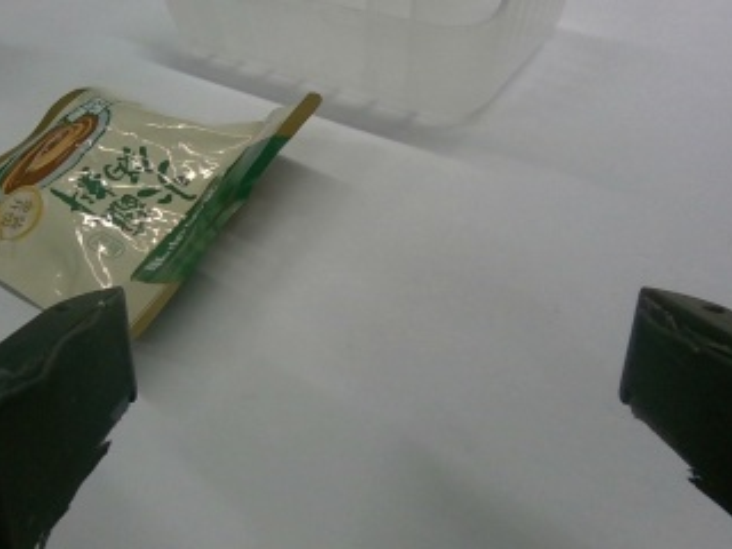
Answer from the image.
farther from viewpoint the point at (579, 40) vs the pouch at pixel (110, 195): the point at (579, 40)
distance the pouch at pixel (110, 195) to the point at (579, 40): 27.2 centimeters
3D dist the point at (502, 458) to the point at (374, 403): 4.1 centimeters
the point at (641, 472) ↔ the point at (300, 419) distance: 9.9 centimeters
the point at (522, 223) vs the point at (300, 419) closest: the point at (300, 419)
